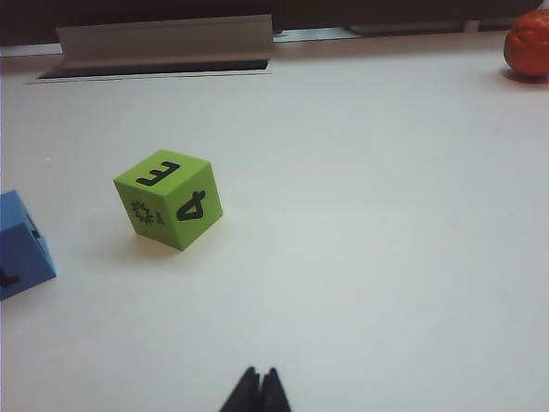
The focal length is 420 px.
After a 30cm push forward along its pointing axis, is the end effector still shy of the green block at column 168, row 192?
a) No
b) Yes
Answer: a
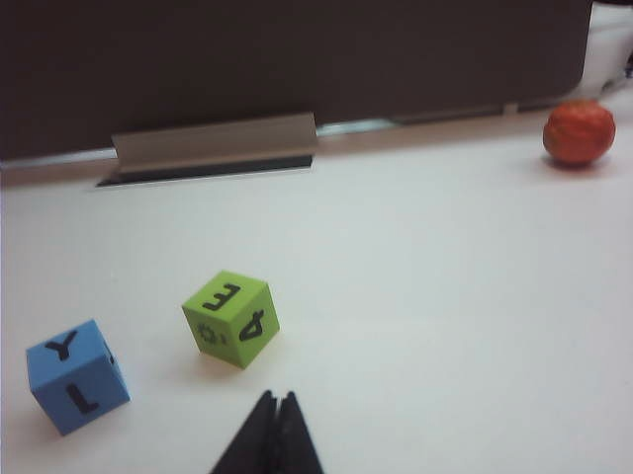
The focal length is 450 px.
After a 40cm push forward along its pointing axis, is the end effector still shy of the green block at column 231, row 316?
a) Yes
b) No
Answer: b
